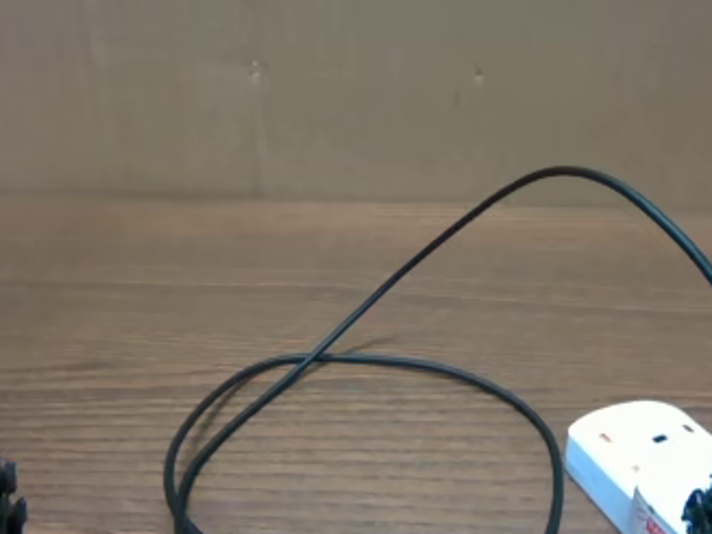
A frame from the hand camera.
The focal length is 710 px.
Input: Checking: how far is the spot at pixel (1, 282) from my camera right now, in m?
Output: The camera is 0.528 metres from the spot at pixel (1, 282).
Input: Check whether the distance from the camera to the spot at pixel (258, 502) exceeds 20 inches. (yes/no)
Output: No
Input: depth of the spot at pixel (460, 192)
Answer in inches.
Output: Around 24.6 inches.
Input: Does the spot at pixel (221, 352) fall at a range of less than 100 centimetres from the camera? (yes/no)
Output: Yes
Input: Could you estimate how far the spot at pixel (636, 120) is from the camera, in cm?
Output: Depth: 57.4 centimetres.
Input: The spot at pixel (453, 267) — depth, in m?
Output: Somewhere near 0.524 metres.
